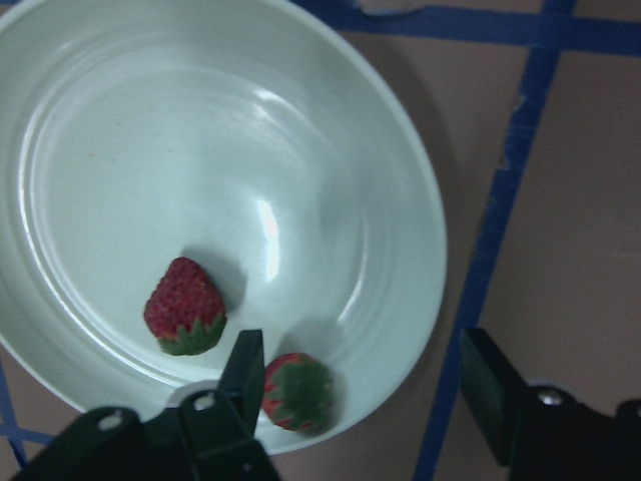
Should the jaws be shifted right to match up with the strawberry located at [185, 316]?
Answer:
no
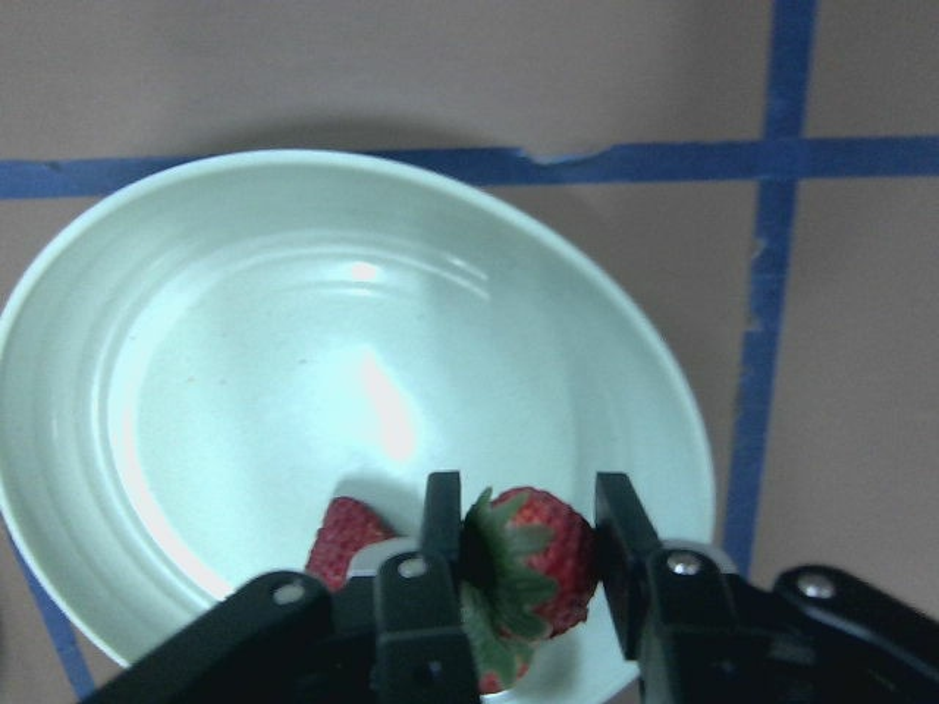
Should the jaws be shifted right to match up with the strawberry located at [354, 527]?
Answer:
no
